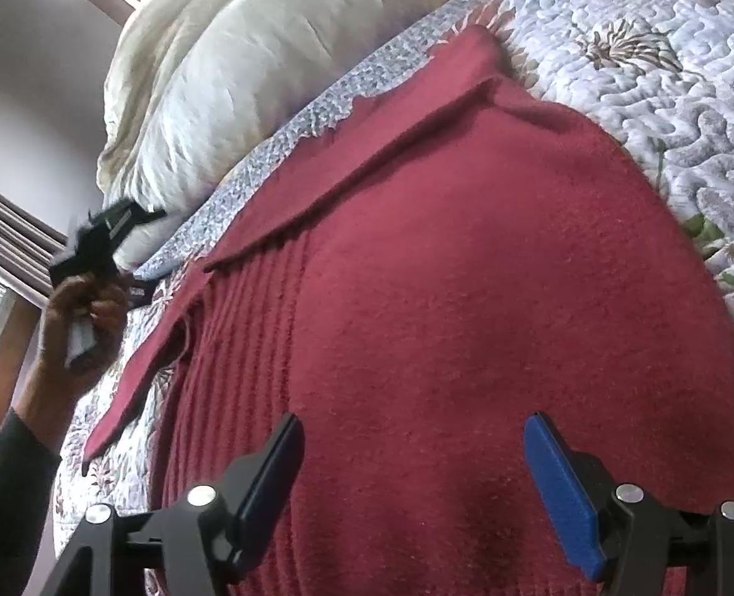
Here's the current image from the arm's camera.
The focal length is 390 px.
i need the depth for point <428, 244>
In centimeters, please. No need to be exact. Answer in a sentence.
Measured from the camera, point <428, 244> is 23 centimeters away.
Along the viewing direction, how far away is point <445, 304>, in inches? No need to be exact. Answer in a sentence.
The distance from the camera to point <445, 304> is 8 inches.
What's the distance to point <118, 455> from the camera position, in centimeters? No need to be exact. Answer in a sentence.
From the viewpoint of this photo, point <118, 455> is 45 centimeters away.
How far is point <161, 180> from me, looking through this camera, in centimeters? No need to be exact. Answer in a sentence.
Looking through the camera, point <161, 180> is about 78 centimeters away.
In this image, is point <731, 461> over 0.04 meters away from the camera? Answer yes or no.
yes
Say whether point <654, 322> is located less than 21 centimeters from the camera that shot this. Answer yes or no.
yes
